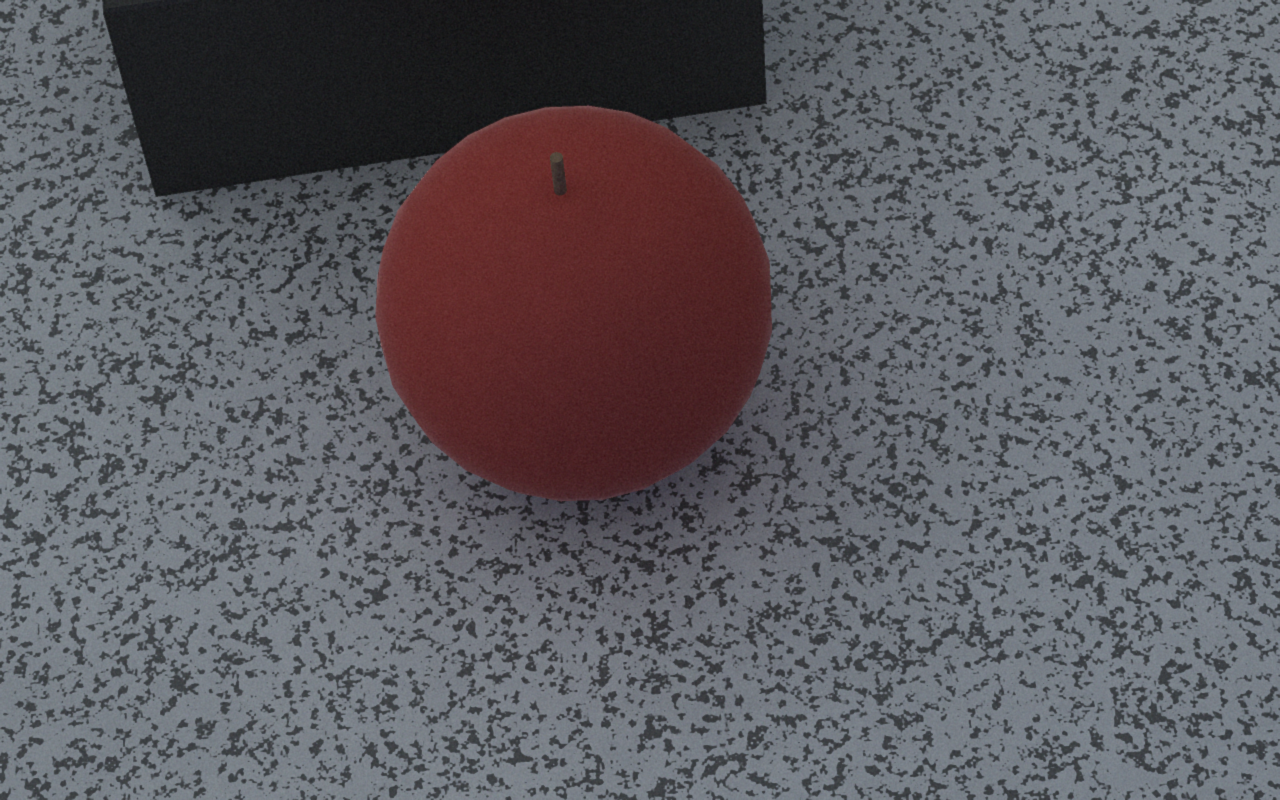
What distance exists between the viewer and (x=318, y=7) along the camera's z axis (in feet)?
2.28

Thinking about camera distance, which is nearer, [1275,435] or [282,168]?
[1275,435]

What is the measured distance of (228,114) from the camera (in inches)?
28.28

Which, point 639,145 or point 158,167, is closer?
point 639,145

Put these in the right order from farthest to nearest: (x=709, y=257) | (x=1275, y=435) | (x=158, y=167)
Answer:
(x=158, y=167) > (x=1275, y=435) > (x=709, y=257)

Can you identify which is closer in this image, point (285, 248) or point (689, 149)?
point (689, 149)

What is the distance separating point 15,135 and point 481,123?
0.11 m

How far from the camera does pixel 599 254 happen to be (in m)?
0.63

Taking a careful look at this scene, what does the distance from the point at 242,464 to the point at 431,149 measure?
89 millimetres

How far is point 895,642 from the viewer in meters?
0.66

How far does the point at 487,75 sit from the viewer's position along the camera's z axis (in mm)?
720

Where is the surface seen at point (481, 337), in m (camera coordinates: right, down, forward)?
(-0.030, -0.012, 0.634)

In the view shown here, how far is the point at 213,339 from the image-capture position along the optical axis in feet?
2.35

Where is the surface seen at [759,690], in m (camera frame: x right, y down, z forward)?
(0.024, 0.058, 0.658)

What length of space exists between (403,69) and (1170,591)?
199 mm

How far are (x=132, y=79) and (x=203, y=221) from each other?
4.2 cm

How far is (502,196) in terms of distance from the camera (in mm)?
640

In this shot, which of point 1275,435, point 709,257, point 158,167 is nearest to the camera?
point 709,257

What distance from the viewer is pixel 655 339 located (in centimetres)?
63.3

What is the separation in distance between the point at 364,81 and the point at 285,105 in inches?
0.72

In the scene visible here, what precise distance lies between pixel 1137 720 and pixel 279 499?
18.3cm

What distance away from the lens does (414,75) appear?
71.7 centimetres

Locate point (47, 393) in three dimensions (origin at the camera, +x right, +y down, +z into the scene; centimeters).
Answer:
(-12.7, -0.1, 70.9)
